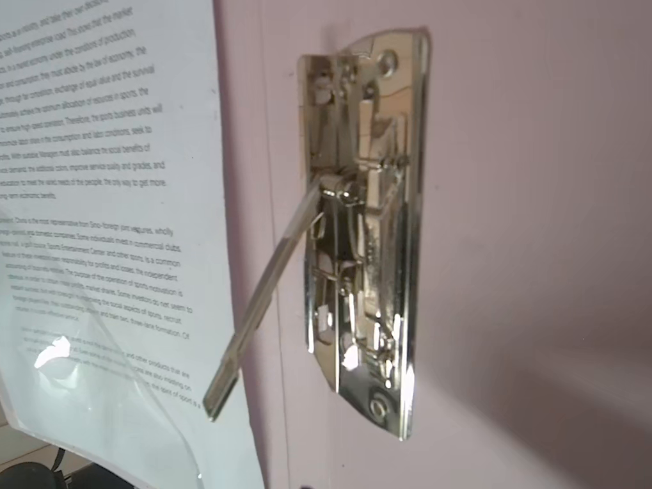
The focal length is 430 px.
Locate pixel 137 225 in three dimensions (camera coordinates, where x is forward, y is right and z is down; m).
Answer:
(0.170, -0.079, -0.007)

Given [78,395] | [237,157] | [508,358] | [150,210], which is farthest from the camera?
[78,395]

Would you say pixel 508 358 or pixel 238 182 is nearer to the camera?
pixel 508 358

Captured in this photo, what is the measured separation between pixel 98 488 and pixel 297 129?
0.40 m

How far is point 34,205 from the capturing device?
19.9 cm

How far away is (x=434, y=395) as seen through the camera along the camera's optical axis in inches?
4.39

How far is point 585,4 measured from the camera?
0.07 metres

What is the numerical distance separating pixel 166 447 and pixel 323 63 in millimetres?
185

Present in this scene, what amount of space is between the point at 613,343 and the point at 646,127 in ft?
0.11

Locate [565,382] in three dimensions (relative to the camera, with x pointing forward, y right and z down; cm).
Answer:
(8.7, 4.5, 2.5)

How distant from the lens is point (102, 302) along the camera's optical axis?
0.644 ft

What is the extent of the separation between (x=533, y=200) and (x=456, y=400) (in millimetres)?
50

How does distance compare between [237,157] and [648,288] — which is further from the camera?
[237,157]

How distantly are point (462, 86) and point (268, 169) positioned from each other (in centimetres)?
6.5

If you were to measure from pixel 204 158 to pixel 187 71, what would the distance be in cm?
2.6

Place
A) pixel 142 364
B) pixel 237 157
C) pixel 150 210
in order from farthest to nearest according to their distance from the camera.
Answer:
pixel 142 364 > pixel 150 210 > pixel 237 157

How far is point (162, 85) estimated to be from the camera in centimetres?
14.6

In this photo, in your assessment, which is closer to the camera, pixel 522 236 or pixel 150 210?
pixel 522 236

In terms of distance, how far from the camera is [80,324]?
0.21 metres

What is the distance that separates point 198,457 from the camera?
195 mm

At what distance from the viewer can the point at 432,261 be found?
0.340 feet

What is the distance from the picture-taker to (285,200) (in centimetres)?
13.5

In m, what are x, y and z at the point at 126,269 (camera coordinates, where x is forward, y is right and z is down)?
(0.181, -0.089, 0.011)
